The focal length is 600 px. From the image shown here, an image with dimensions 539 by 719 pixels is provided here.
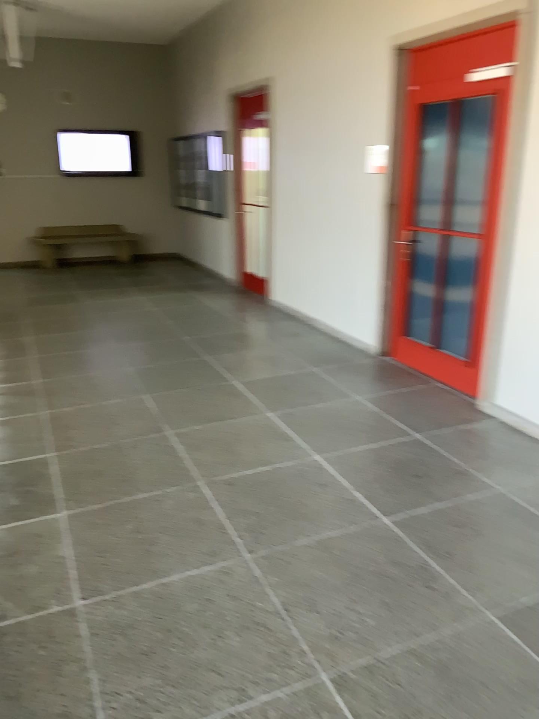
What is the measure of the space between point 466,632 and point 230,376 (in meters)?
2.81

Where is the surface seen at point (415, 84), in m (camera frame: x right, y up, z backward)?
(1.08, 1.97, -4.39)

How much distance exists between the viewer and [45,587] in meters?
2.34

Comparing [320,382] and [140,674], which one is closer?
[140,674]

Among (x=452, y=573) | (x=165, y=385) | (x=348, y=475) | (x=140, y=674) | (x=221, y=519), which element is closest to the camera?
(x=140, y=674)

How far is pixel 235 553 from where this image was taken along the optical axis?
253 cm

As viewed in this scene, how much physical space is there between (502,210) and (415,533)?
2090 mm

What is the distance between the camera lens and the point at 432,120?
14.3 feet

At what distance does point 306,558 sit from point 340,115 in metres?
3.68

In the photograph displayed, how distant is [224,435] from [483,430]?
1604 mm

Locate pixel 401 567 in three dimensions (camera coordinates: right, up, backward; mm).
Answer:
(545, -882, -2443)

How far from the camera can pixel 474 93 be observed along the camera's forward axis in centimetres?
380

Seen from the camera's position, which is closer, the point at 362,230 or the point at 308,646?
the point at 308,646

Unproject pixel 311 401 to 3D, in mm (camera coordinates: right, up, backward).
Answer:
(300, -347, -4137)

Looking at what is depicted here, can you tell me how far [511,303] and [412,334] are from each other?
49.4 inches

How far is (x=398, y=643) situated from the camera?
206 cm

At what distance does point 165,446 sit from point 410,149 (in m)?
2.85

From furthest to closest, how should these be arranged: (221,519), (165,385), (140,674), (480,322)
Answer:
(165,385) > (480,322) > (221,519) > (140,674)

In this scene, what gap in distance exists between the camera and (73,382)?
450cm

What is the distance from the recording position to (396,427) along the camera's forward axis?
3744 millimetres

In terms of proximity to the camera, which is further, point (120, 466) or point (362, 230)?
point (362, 230)

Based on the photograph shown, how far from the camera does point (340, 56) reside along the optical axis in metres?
4.74

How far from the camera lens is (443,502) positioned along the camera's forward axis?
2904 millimetres
